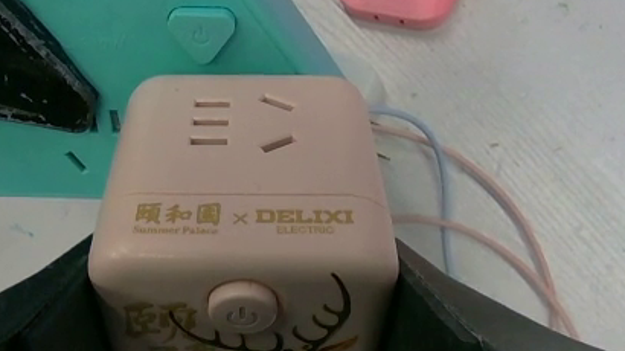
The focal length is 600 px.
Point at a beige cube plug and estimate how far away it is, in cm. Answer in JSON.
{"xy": [244, 260], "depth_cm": 10.1}
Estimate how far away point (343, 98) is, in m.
0.13
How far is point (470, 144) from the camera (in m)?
0.28
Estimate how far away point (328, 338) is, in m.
0.11
